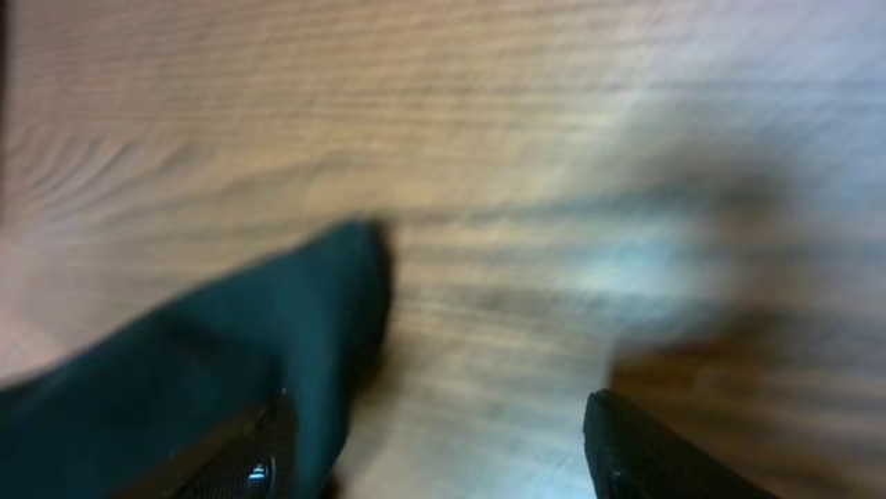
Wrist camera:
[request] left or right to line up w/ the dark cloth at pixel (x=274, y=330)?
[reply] Left
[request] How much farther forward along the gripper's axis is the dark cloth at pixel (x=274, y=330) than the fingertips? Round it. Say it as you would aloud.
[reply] Five centimetres
